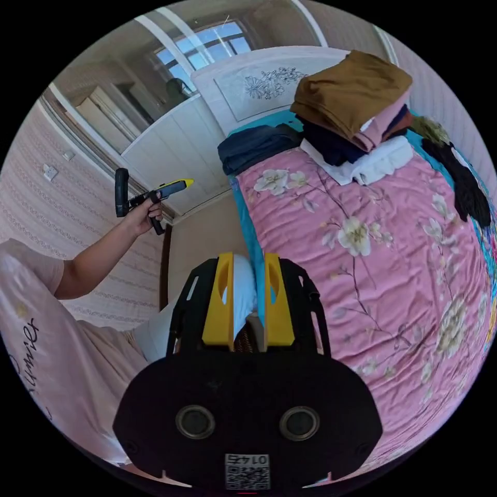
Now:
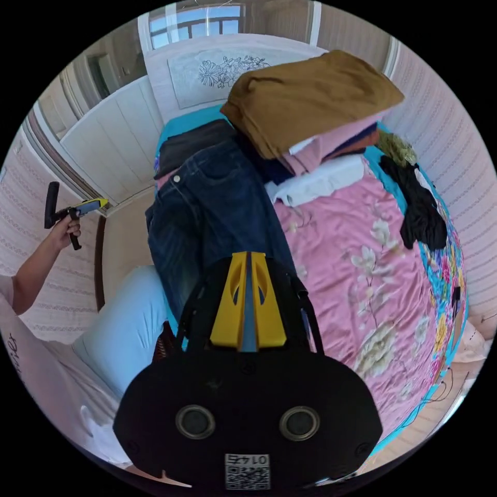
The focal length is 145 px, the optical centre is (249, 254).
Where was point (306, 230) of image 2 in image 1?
[383, 203]
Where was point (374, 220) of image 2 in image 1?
[432, 194]
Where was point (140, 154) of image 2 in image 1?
[204, 166]
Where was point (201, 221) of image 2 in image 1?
moved
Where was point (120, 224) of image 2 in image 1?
[187, 231]
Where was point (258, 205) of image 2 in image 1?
moved
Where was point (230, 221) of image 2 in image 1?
moved
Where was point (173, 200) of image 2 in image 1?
moved
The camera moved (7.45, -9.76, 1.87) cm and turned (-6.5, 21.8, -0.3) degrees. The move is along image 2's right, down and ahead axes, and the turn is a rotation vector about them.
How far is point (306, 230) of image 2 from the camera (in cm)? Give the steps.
Same point in image 1: (383, 203)
Lens distortion: too large to triangulate
Depth: about 31.9 cm
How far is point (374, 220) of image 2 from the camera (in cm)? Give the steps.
Same point in image 1: (432, 194)
Lens distortion: too large to triangulate
Depth: about 30.6 cm
